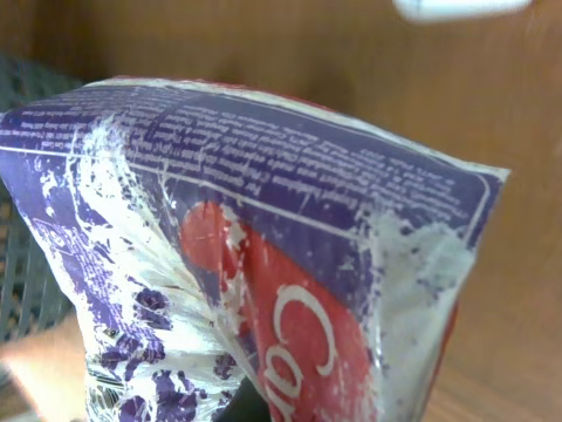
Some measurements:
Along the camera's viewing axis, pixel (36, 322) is 53.4 cm out.
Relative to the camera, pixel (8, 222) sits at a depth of 46.8 cm.
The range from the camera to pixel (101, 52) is 58.7 cm.
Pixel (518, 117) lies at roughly 22.8 cm from the camera.
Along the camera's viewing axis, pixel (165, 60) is 47.9 cm out.
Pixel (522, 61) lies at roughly 22.6 cm from the camera.
